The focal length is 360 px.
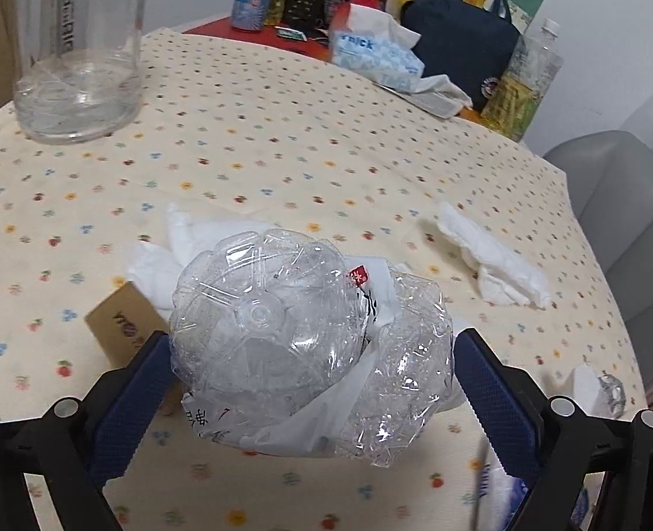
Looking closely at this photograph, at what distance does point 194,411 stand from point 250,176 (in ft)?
0.621

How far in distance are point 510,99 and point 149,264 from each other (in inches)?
23.16

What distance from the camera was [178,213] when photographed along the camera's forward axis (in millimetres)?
190

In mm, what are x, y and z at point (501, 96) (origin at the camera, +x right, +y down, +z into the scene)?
(301, -279, 509)

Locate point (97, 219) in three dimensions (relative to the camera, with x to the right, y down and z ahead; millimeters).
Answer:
(-135, -25, 181)

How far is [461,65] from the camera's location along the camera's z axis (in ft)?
1.754

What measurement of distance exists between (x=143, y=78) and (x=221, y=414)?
1.203 feet

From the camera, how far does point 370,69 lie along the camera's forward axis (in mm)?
459

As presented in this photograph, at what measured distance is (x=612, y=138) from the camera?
1.711ft

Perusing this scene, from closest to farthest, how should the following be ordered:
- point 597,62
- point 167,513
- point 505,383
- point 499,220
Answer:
point 505,383 < point 167,513 < point 499,220 < point 597,62

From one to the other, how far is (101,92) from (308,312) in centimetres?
24.7

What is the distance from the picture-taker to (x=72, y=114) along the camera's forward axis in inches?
8.02

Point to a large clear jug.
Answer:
(80, 18)

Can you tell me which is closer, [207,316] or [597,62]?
[207,316]

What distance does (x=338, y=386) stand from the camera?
3.81 inches

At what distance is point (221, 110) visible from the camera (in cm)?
30.4

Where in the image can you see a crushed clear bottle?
(308, 345)

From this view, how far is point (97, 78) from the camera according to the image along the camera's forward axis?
0.669 feet

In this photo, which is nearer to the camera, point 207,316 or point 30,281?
point 207,316
